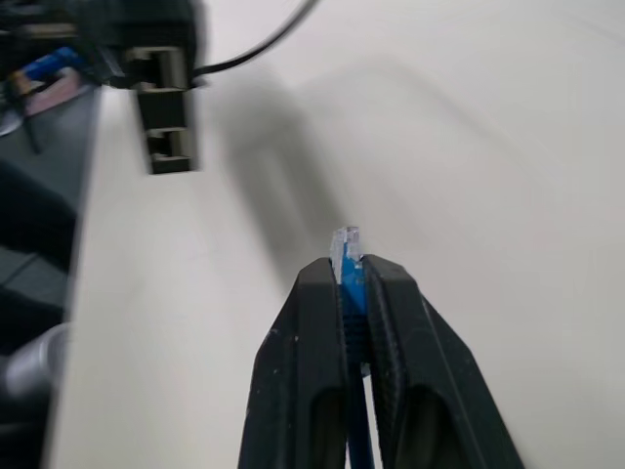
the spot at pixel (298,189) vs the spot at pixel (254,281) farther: the spot at pixel (298,189)
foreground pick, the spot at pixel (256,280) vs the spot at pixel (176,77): the spot at pixel (176,77)
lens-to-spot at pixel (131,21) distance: 11.4 cm
